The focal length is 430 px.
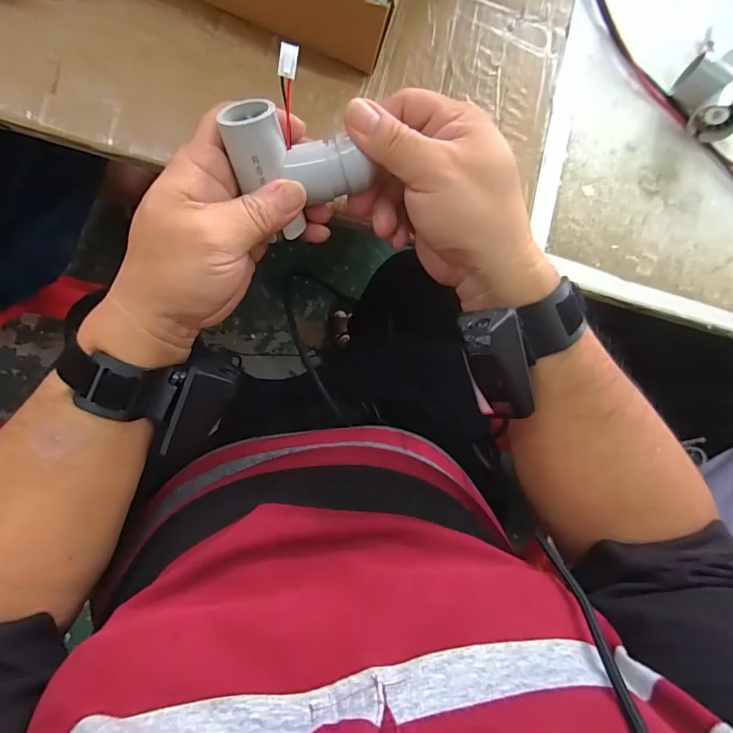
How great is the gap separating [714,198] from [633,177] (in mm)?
82

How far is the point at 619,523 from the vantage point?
27.0cm

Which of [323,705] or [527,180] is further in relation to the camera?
[527,180]

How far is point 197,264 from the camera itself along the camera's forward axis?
227 mm

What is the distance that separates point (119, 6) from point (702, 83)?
0.458 metres

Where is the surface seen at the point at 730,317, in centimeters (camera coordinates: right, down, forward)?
(32.0, -4.4, 38.0)

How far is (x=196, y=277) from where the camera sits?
229 millimetres

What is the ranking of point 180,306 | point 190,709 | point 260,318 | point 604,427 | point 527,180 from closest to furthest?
point 190,709
point 180,306
point 604,427
point 527,180
point 260,318

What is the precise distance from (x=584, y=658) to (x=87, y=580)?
11.45 inches

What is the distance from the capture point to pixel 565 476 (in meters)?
0.283

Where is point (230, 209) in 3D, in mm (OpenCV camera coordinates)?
(-73, -85, 233)

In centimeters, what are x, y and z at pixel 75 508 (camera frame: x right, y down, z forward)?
(-17.0, 8.2, 25.5)

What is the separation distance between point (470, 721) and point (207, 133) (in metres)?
0.303

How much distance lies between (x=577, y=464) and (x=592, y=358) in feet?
0.223

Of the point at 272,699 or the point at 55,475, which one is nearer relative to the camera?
the point at 272,699

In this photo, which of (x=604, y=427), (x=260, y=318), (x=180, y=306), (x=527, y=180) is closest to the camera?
(x=180, y=306)

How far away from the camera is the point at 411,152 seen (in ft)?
0.753

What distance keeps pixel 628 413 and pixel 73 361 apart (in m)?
0.331

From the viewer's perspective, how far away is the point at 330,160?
246 mm

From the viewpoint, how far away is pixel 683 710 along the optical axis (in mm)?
189

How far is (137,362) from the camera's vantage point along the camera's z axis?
25.1 centimetres

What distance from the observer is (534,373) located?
0.273 meters

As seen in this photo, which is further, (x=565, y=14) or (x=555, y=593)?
(x=565, y=14)
